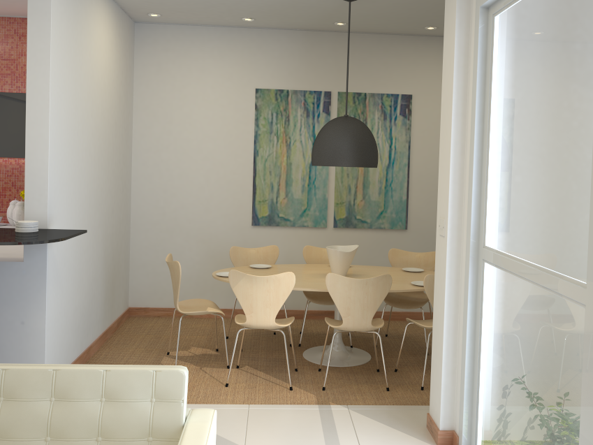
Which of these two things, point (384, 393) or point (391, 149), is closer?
point (384, 393)

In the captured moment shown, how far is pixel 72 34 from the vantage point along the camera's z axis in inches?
182

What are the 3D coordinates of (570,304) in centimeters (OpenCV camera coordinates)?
(112, 33, 252)

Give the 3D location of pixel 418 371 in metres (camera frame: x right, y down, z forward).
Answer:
(1.03, 1.26, 5.27)

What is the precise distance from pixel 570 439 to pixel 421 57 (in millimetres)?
5023

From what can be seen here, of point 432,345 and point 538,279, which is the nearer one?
point 538,279

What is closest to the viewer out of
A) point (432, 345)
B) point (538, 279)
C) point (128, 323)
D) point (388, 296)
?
point (538, 279)

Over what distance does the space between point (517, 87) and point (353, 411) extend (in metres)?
2.49

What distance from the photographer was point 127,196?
660 centimetres

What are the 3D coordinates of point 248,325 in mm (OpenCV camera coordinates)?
(-367, 784, 4802)

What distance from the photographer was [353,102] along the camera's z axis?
265 inches

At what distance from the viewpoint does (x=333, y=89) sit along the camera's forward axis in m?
6.74

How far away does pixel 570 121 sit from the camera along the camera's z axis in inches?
99.4

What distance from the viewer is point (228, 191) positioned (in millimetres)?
6803

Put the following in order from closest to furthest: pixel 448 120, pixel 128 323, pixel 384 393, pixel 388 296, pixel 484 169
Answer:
pixel 484 169, pixel 448 120, pixel 384 393, pixel 388 296, pixel 128 323

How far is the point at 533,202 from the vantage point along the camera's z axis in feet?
9.47

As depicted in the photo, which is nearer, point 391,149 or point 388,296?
point 388,296

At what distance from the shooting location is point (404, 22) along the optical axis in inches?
242

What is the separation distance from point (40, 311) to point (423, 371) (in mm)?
2854

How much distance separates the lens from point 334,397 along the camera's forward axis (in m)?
4.66

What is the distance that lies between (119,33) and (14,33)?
1.43m

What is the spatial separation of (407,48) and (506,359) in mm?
4400

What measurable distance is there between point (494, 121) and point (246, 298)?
7.56ft
